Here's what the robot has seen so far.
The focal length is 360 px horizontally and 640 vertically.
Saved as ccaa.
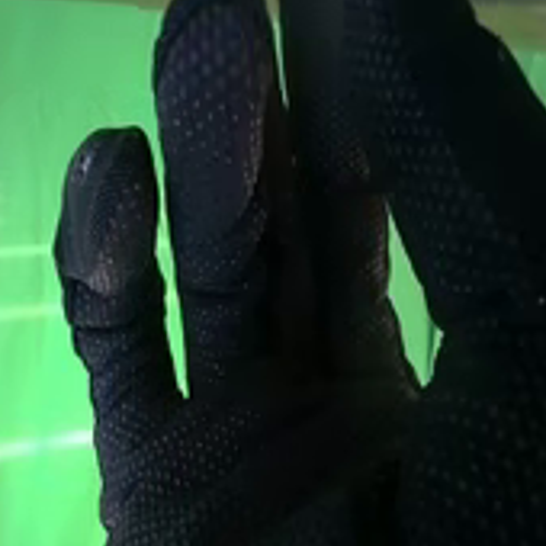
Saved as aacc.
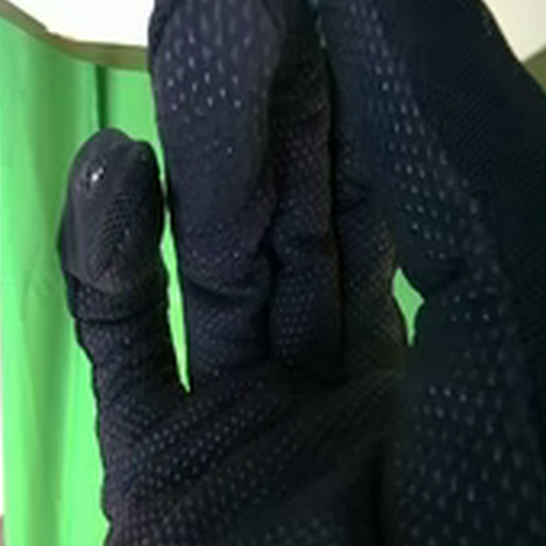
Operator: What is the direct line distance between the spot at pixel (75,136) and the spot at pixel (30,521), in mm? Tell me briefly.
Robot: I'd say 521 mm.
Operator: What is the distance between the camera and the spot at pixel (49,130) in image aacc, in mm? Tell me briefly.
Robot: 768 mm.
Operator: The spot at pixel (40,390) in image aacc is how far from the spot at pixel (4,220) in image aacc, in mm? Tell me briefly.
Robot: It's about 238 mm.
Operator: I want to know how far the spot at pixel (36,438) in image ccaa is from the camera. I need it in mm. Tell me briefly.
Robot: Around 823 mm.
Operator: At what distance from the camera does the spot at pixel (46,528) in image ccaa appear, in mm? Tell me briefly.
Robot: Looks like 855 mm.
